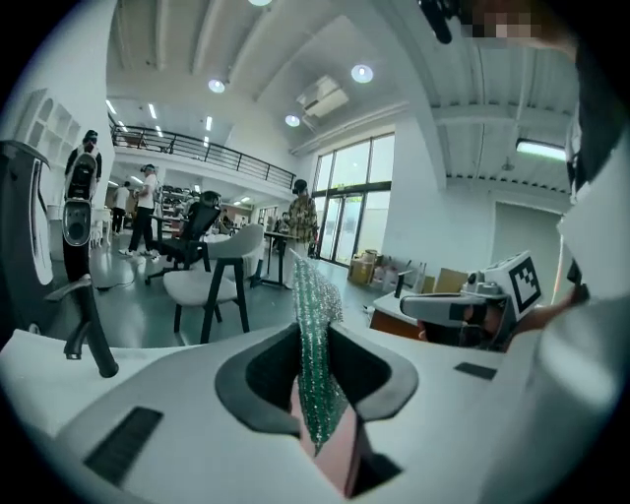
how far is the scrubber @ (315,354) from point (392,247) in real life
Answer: 373.5 centimetres
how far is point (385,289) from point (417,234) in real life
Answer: 143.0 centimetres
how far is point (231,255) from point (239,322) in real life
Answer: 58.4 centimetres
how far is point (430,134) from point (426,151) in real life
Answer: 207.0 centimetres
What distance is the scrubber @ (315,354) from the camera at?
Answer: 8.4 centimetres
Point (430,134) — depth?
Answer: 126.7 centimetres
